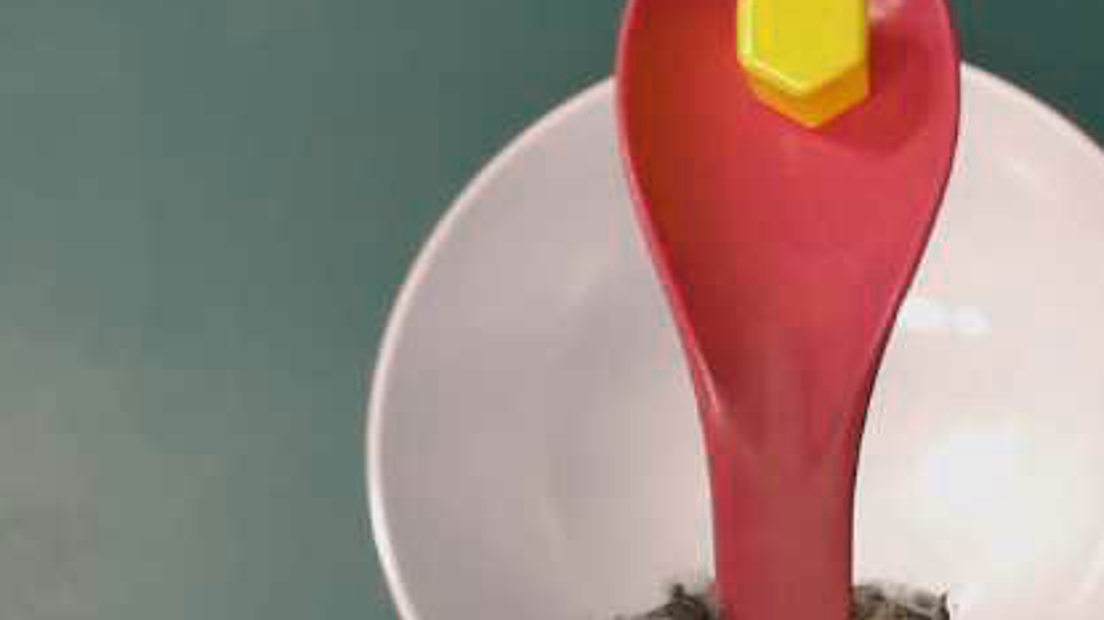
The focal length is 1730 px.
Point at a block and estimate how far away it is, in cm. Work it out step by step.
Position in the image: (807, 41)
Edge pixels: (738, 43), (868, 43)
Span in the image = 868 - 738 = 130 px
Real span ≈ 1.2 cm
Distance from the camera = focal length * real span / span in the image = 1730 * 1.2 / 130 = 16.0 cm
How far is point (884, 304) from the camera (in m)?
0.17
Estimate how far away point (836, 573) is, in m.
0.16
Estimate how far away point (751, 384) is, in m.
0.16
